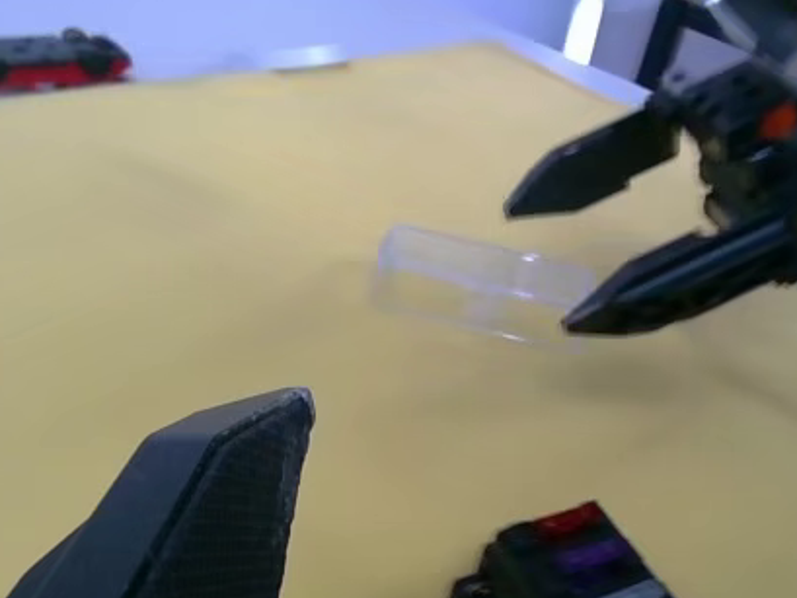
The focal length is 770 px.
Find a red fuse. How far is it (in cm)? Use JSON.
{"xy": [562, 524], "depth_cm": 21.1}
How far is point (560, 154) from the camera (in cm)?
30.6
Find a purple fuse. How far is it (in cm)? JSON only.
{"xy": [587, 558], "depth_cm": 20.2}
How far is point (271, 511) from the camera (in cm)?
8.6
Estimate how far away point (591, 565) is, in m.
0.201
